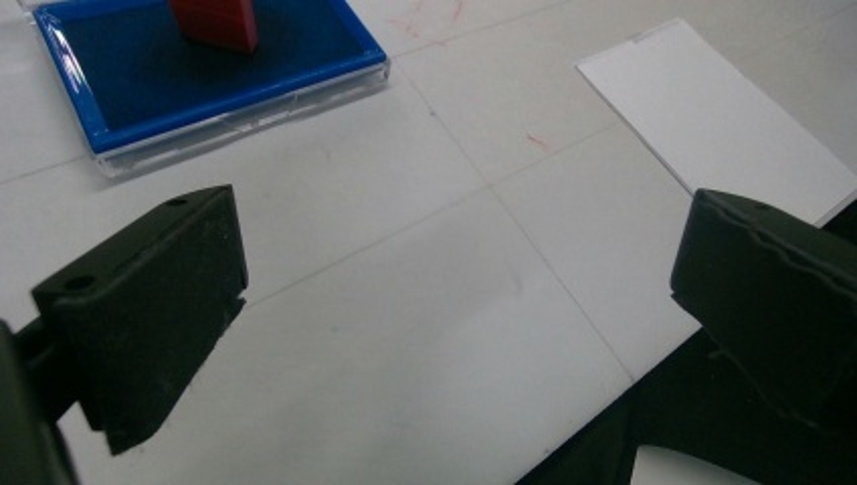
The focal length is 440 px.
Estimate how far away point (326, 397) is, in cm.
15.9
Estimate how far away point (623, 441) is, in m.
0.170
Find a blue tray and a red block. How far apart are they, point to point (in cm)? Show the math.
Blue tray: pixel (150, 83), depth ≈ 18.8 cm
Red block: pixel (215, 21), depth ≈ 19.2 cm
Offset across the image ≈ 3.9 cm
Depth offset = 19.2 - 18.8 = 0.4 cm
Distance = √(offset across the image² + depth offset²) = √(3.9² + 0.4²) = 3.9 cm
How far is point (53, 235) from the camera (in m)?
0.167
